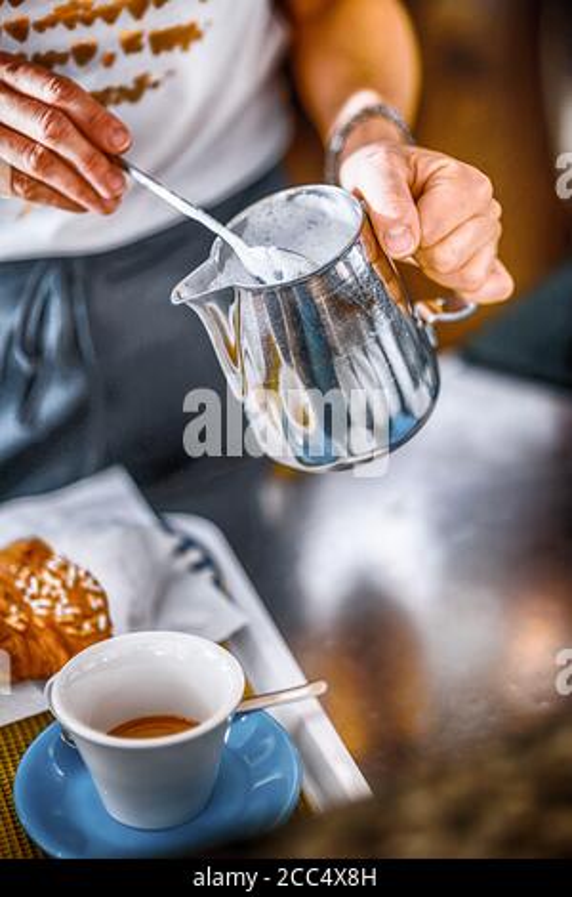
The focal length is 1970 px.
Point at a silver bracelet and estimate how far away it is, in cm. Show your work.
Position in the image: (353, 125)
Edges: (326, 157), (397, 111)
Size in the image = sqrt((397 - 326)^2 + (157 - 111)^2) = 85 px
Actual size ≈ 4.7 cm
Distance = focal length * actual size / size in the image = 1970 * 4.7 / 85 = 108.9 cm
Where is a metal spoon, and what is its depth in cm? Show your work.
Position in the image: (246, 254)
Edges: (121, 163), (296, 277)
Size in the image = sqrt((296 - 121)^2 + (277 - 163)^2) = 209 px
Actual size ≈ 9.7 cm
Distance = focal length * actual size / size in the image = 1970 * 9.7 / 209 = 91.4 cm
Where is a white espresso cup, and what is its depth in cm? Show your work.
Position in the image: (149, 693)
Edges: (140, 632), (161, 827)
Size in the image = sqrt((161 - 140)^2 + (827 - 632)^2) = 196 px
Actual size ≈ 8.9 cm
Distance = focal length * actual size / size in the image = 1970 * 8.9 / 196 = 89.5 cm
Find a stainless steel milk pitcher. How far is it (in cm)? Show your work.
Position in the image: (319, 334)
Edges: (262, 201), (372, 457)
Size in the image = sqrt((372 - 262)^2 + (457 - 201)^2) = 279 px
Actual size ≈ 13.1 cm
Distance = focal length * actual size / size in the image = 1970 * 13.1 / 279 = 92.5 cm
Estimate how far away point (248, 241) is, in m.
0.929
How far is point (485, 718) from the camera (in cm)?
99.2
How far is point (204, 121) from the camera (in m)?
1.206
